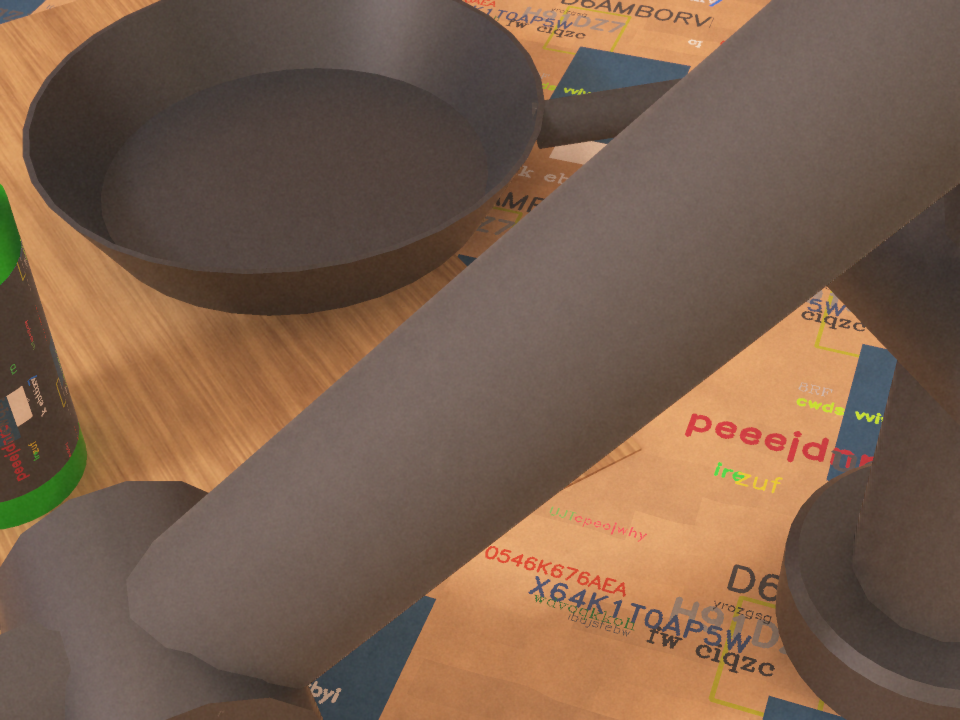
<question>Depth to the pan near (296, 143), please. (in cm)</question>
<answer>72.4 centimetres.</answer>
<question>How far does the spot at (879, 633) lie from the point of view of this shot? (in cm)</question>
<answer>47.2 centimetres.</answer>
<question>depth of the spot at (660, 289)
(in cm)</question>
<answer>33.8 centimetres.</answer>
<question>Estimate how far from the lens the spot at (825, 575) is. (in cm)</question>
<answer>48.9 centimetres.</answer>
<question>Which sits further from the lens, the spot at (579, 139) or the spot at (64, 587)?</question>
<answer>The spot at (579, 139).</answer>
